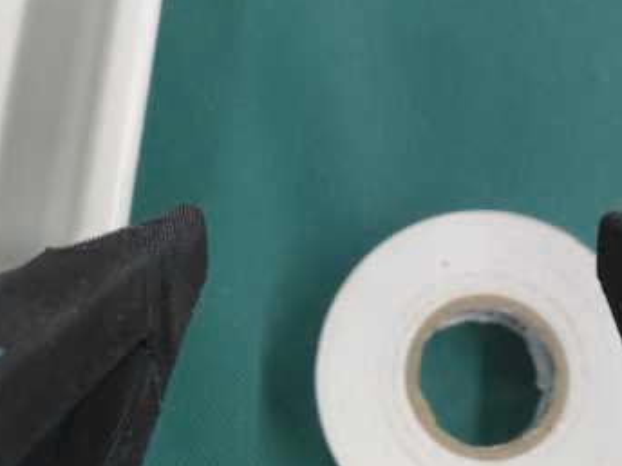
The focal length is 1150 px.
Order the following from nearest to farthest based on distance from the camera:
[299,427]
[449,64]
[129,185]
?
[129,185] < [299,427] < [449,64]

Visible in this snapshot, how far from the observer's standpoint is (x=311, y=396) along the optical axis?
0.274m

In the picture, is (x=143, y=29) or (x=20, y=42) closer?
(x=143, y=29)

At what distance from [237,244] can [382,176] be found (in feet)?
0.131

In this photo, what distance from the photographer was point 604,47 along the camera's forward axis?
0.295 metres

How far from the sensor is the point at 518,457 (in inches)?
9.96

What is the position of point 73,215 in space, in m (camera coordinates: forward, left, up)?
(0.245, 0.050, 0.004)

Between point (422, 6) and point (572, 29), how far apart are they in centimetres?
4.0

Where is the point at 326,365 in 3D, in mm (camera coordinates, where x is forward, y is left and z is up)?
(257, -3, -30)

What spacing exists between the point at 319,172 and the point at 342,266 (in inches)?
0.97

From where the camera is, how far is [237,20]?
29.6cm

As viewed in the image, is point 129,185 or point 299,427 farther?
point 299,427

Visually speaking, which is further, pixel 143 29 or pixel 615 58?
pixel 615 58

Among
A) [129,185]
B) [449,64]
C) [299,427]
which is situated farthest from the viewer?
[449,64]

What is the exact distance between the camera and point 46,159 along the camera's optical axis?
285 mm

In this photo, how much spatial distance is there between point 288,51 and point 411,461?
0.109 m

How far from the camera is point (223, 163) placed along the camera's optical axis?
287 millimetres

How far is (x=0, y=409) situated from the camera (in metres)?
0.104

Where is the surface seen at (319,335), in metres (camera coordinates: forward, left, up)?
(0.278, -0.002, -0.025)

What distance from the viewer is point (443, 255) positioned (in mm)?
263

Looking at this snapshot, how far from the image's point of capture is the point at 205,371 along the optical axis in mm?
276

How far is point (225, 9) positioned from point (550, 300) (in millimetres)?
112

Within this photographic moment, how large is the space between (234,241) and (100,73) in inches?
2.19
